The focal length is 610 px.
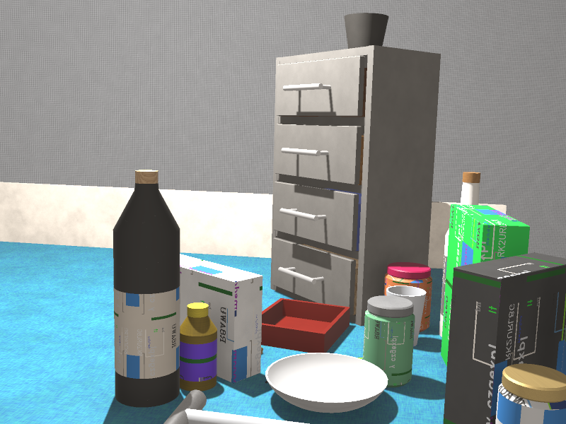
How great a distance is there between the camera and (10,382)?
0.878 meters

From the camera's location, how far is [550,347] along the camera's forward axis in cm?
71.7

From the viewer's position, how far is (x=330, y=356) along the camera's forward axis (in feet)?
3.037

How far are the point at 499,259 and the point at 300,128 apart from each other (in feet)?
2.049

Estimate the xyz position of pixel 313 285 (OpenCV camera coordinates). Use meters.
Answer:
(0.063, 0.152, 1.262)

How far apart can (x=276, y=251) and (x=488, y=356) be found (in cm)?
74.9

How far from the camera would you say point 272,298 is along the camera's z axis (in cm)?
133.7

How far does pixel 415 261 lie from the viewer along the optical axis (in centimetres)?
123.2

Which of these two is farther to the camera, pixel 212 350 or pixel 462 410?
pixel 212 350

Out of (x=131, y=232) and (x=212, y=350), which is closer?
(x=131, y=232)

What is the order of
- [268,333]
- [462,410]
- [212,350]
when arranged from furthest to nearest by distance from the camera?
[268,333] > [212,350] > [462,410]

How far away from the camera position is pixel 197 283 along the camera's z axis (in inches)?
36.64

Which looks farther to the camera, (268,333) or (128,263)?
(268,333)

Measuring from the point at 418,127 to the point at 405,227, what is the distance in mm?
197

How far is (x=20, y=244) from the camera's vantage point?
1.839 metres

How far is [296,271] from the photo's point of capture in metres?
1.307

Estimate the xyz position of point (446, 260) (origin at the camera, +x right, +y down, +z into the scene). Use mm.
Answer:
(293, 87, 1101)

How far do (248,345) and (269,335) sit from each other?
0.462 feet

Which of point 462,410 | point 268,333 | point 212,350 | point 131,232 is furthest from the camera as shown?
point 268,333

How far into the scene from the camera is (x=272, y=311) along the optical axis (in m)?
1.152

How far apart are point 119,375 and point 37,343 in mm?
289

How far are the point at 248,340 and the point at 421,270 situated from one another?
38.7 centimetres

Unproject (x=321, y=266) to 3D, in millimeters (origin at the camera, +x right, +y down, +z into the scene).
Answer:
(78, 111, 1237)
